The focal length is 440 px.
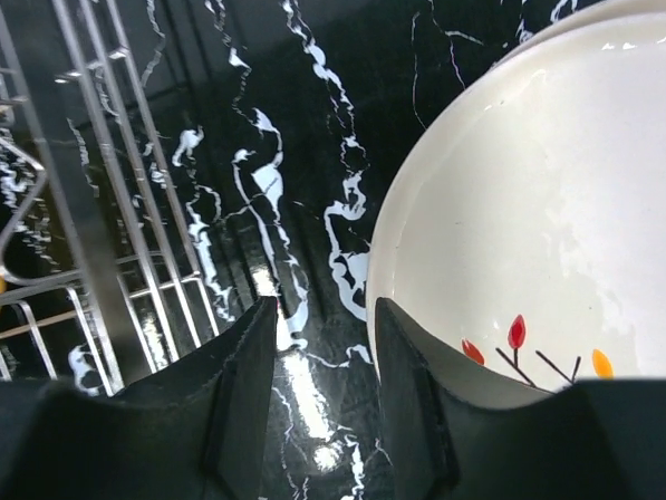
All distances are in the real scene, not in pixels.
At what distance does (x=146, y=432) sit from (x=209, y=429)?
1.9cm

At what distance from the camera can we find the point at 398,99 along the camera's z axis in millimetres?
204

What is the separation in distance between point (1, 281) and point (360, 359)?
20.3 centimetres

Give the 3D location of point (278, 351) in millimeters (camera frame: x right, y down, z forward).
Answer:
(-29, 53, 229)

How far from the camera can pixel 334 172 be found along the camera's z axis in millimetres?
213

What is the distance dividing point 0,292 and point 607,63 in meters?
0.311

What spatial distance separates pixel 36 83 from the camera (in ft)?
0.782

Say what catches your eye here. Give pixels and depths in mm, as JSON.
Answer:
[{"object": "cream plate", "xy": [549, 201], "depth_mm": 179}]

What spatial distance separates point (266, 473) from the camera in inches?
9.41

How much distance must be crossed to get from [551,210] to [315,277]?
0.366 feet

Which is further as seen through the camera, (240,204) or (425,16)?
(240,204)

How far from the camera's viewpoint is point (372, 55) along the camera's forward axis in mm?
204

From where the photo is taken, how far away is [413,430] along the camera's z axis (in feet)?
0.262

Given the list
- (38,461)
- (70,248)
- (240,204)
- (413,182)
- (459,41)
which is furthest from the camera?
(70,248)

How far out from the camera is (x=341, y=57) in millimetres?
206

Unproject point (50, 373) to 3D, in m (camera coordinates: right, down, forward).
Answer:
(-0.170, 0.074, 0.258)

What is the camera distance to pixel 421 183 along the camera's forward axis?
0.177 meters

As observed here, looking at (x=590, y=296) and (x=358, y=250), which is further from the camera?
(x=358, y=250)
